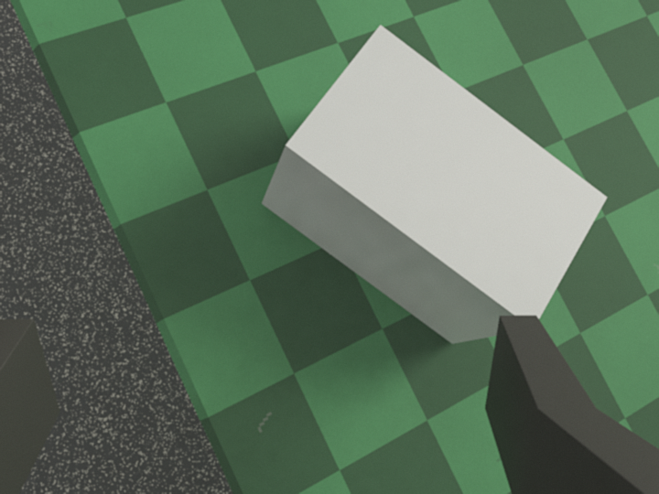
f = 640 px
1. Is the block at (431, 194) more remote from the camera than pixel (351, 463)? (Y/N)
N
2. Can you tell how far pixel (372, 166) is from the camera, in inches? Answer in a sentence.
The camera is separated from pixel (372, 166) by 5.0 in.
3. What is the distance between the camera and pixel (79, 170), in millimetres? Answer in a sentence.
The z-distance from the camera to pixel (79, 170) is 974 mm.
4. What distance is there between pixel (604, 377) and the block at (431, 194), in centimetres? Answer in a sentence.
The real-world distance between pixel (604, 377) and the block at (431, 194) is approximately 8.4 cm.
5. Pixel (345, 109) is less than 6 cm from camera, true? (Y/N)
N
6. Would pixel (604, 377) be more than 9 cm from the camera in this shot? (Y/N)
Y
